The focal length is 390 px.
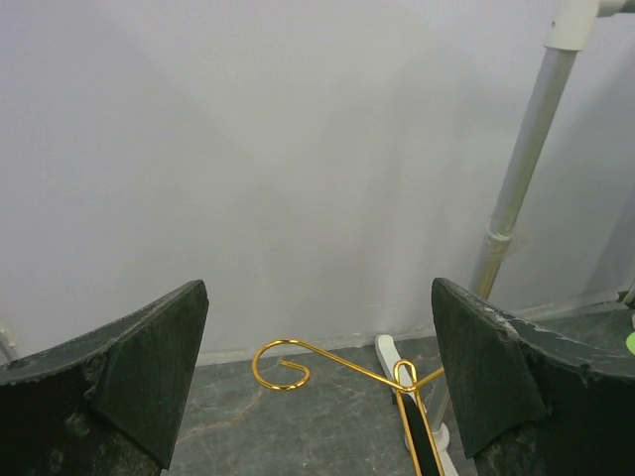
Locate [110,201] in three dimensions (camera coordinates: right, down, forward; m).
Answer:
(-0.281, -0.047, 0.507)

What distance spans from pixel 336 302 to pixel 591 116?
468 mm

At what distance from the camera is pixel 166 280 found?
1.910 ft

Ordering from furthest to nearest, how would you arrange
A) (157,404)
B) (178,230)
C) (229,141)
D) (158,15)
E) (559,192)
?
(559,192) → (178,230) → (229,141) → (158,15) → (157,404)

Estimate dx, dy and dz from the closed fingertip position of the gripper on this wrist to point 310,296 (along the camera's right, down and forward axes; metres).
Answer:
(-0.020, 0.076, 0.484)

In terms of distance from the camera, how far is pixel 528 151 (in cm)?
30.5

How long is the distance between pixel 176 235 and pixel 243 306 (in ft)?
0.533

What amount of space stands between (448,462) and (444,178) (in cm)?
38.4

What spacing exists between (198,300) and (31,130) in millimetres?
457

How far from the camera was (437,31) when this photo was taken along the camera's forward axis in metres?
0.446

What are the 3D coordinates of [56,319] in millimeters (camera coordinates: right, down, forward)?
(-421, 129, 602)

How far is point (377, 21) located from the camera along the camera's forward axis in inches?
17.04

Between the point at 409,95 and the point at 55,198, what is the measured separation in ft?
1.549

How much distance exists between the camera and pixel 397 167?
52.8cm

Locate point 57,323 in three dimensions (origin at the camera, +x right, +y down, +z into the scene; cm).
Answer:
(-42.2, 13.7, 60.6)

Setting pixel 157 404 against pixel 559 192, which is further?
pixel 559 192

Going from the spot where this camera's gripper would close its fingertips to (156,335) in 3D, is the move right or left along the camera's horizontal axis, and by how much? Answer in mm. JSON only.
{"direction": "left", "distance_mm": 42}

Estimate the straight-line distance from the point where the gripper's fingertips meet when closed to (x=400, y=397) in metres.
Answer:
0.203

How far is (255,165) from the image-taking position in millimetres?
503

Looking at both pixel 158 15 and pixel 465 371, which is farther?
pixel 158 15

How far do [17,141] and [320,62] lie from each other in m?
0.371

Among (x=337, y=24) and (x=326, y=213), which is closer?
(x=337, y=24)

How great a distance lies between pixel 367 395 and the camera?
61.7cm

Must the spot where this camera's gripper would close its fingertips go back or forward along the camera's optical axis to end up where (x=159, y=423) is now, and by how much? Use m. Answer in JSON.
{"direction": "back", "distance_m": 0.045}

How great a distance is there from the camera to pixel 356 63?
1.485 ft

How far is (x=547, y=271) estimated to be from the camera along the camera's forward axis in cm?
70.9

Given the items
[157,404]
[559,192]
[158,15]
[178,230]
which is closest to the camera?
[157,404]
